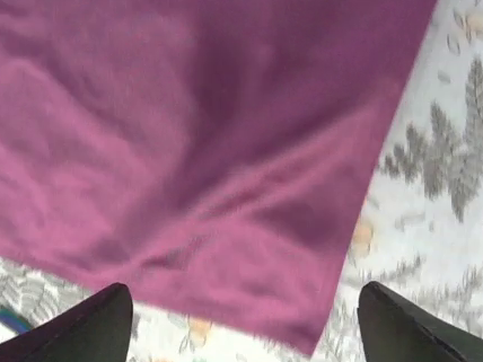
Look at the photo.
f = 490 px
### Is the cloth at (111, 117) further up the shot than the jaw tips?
Yes

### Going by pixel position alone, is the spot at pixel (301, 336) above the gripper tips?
No

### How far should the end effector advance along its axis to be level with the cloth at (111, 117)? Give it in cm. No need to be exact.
11 cm

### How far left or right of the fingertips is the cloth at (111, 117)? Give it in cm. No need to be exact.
Left by 6 cm

